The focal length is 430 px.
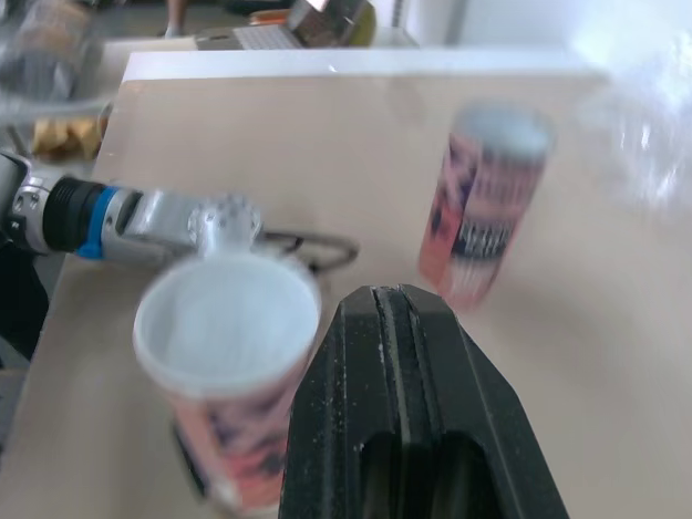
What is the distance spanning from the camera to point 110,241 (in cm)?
30.8

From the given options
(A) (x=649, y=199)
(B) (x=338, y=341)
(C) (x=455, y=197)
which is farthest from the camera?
(A) (x=649, y=199)

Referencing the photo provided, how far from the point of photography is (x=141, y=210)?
31.5 cm

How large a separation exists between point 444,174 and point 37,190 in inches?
11.15

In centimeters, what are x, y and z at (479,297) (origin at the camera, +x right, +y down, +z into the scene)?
(10.4, 2.9, 33.8)

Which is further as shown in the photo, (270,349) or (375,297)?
(270,349)

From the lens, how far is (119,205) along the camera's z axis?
1.019 ft

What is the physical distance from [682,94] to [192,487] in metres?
0.680

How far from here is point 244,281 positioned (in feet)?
0.569

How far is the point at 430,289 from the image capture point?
0.362 metres

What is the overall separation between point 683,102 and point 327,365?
667 mm

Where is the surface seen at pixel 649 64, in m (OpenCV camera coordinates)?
(0.438, -0.282, 0.619)

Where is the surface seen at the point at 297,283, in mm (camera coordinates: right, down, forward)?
(-19, 10, 173)

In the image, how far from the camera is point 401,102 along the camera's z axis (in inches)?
24.67

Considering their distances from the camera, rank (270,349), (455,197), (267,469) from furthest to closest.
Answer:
(455,197) → (267,469) → (270,349)

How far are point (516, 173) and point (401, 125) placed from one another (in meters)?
0.341

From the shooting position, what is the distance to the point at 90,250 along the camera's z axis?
0.310 m

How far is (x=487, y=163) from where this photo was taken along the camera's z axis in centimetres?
26.3

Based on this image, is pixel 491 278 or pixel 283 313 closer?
pixel 283 313

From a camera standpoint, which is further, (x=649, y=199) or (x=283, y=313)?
(x=649, y=199)

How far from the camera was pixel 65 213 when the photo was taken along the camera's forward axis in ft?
0.996

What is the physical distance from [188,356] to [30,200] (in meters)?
0.230
